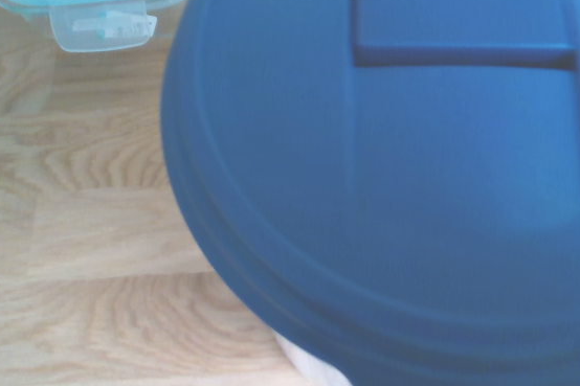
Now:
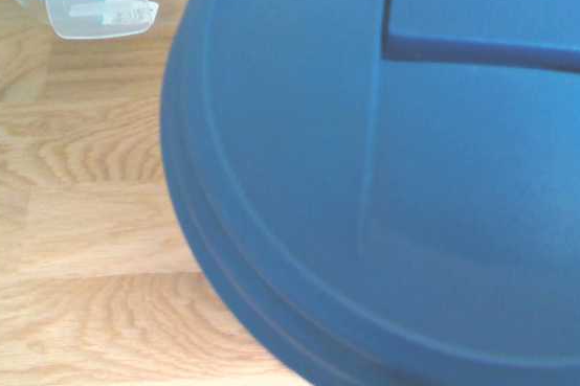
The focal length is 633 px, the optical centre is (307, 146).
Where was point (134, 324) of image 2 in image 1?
[137, 324]
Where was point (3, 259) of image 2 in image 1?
[11, 263]
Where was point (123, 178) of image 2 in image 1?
[125, 184]
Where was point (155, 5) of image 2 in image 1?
[154, 19]
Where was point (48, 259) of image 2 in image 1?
[54, 263]
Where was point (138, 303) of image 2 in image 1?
[140, 304]
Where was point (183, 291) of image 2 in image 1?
[183, 291]
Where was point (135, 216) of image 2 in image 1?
[137, 220]
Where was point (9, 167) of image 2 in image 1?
[17, 175]
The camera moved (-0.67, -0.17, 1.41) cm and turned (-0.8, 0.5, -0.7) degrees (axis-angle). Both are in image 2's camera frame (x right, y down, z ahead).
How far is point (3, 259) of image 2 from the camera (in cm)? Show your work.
Same point in image 1: (11, 263)
Lens distortion: small
With the camera's turn undone = (11, 263) rotated by (0.8, -0.5, 0.7) degrees = (4, 251)
Parallax in y = 251 - 259 = -8 px, too small to triangulate
Depth by eye ≈ 31.3 cm
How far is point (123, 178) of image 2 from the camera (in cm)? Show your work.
Same point in image 1: (125, 184)
Lens distortion: small
With the camera's turn undone = (125, 184) rotated by (0.8, -0.5, 0.7) degrees = (119, 173)
Parallax in y = 173 - 178 = -5 px, too small to triangulate
Depth by eye ≈ 32.9 cm
